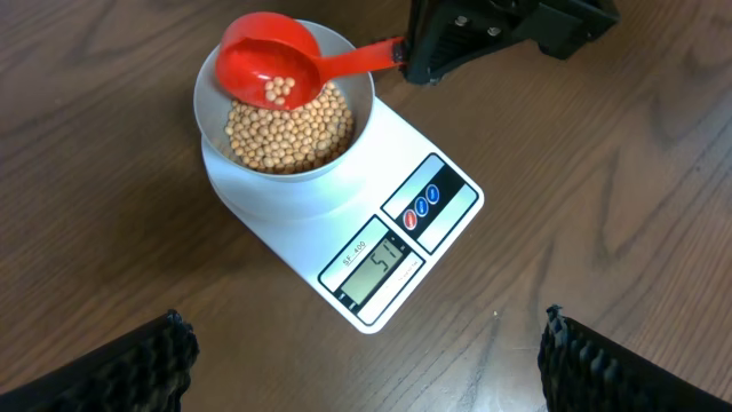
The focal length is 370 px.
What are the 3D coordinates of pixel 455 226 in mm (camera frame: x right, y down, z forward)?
(71, 16, 303)

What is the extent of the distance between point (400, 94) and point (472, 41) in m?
0.143

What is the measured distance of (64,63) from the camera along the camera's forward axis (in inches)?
13.20

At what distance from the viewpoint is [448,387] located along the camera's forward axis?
0.930 ft

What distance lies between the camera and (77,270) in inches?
11.33

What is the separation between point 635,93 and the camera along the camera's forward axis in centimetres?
36.9

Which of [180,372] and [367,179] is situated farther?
[367,179]

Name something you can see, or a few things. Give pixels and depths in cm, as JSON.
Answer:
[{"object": "red scoop", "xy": [269, 60], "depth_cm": 24.6}]

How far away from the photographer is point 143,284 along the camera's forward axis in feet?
0.946

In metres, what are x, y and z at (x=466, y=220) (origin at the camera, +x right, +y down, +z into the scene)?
(0.080, 0.012, 0.305)

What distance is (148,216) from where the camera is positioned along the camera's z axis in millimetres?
303

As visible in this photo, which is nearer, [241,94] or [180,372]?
[180,372]

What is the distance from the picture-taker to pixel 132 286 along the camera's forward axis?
0.287 m

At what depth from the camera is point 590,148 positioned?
349 millimetres

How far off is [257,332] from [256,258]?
57 millimetres

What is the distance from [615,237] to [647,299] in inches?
2.23

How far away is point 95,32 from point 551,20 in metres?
0.394

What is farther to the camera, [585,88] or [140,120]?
[585,88]
